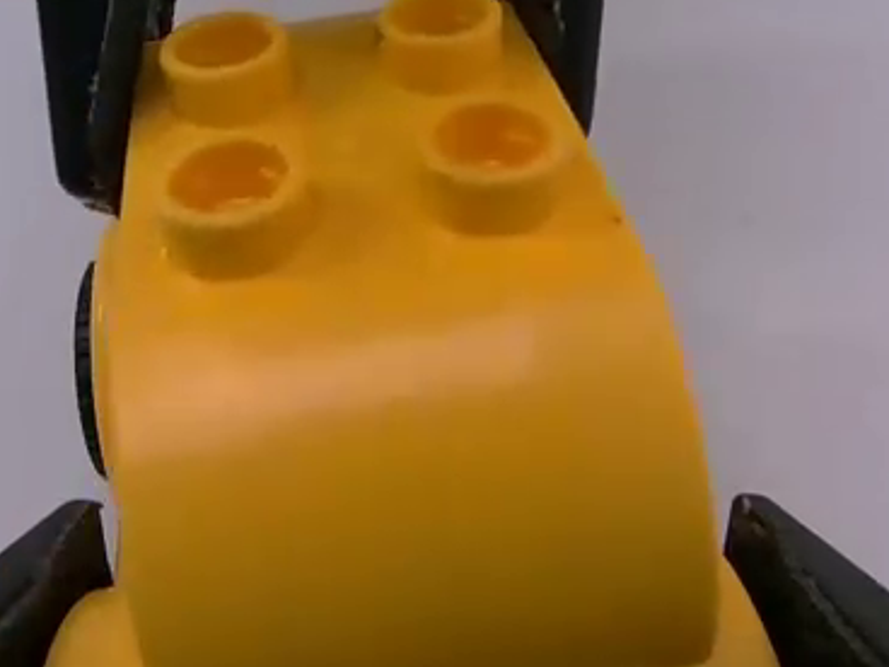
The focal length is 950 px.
Input: How far from the tips of my gripper is the yellow car at (387,366)? In centimetres, please.
Output: Approx. 4.6 centimetres.
